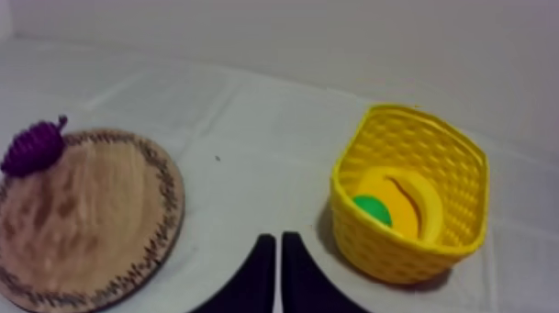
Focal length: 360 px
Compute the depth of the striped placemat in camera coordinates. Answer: I don't see a striped placemat.
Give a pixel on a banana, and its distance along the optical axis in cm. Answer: (x=430, y=206), 45.6 cm
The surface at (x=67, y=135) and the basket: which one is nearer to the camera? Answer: The basket is closer.
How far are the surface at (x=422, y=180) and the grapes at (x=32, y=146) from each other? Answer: Approximately 57.6 cm.
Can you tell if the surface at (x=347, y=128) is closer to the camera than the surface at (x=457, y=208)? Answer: No.
